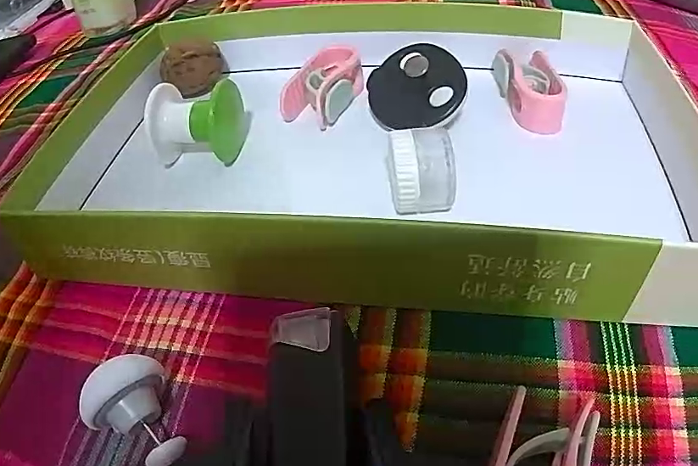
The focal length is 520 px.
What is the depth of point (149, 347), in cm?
15.6
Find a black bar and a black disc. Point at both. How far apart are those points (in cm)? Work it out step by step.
Black bar: at (309, 445), depth: about 10.3 cm
Black disc: at (416, 84), depth: about 19.5 cm
Gap in the image plane: about 12.2 cm
Depth gap = 19.5 - 10.3 = 9.2 cm
Distance = sqrt(gap in the image plane^2 + depth gap^2) = sqrt(12.2^2 + 9.2^2) = 15.3 cm
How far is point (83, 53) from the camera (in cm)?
34.0
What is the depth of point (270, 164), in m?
0.203
